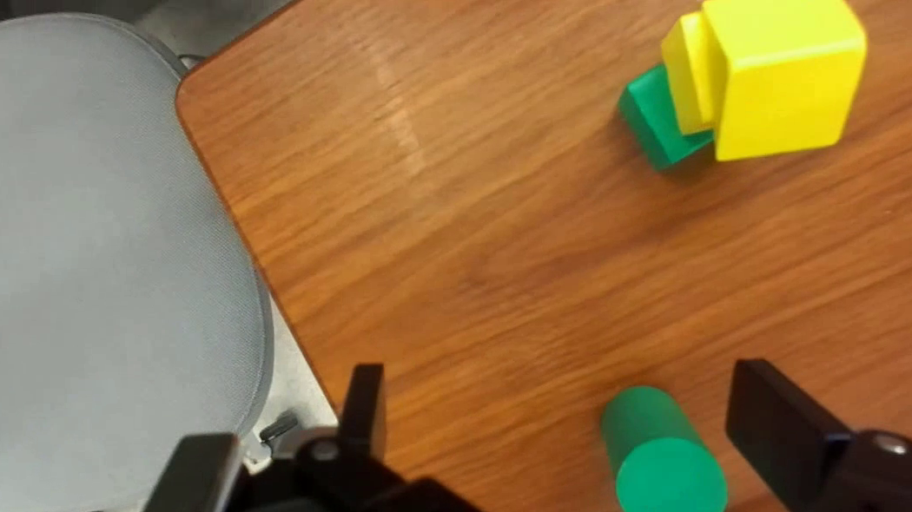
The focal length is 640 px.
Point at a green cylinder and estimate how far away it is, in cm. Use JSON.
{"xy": [671, 484], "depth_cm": 16.9}
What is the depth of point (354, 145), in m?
0.238
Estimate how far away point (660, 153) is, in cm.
19.6
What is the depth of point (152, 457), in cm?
58.7
